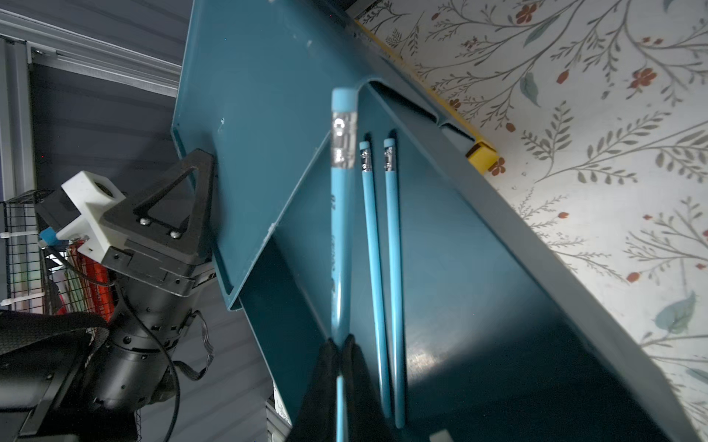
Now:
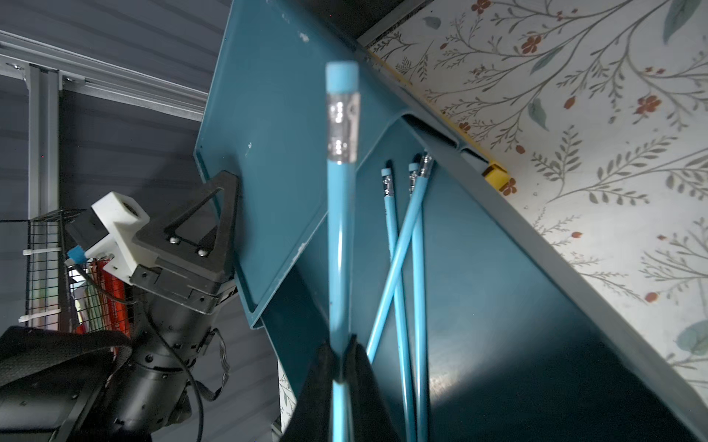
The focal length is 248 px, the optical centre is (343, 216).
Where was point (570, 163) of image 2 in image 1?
[560, 141]
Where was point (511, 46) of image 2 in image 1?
[505, 15]
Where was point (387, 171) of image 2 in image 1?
[365, 145]
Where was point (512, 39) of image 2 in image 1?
[507, 8]
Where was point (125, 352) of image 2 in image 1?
[102, 333]
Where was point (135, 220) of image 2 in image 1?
[109, 200]
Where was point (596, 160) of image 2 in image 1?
[586, 138]
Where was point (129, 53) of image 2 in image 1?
[103, 23]
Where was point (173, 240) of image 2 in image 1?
[143, 221]
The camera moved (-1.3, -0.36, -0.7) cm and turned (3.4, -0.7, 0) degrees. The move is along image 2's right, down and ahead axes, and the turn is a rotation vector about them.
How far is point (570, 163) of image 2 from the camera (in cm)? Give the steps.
Same point in image 1: (560, 141)
Lens distortion: small
Without the rotation = (560, 141) rotated by (-3.4, 0.7, 0) degrees = (562, 156)
Parallax in x = 562 - 570 = -8 px, too small to triangulate
Depth ≈ 22.8 cm
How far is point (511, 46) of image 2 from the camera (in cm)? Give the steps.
Same point in image 1: (505, 15)
Lens distortion: small, but non-square pixels can throw off triangulation
Depth ≈ 25.8 cm
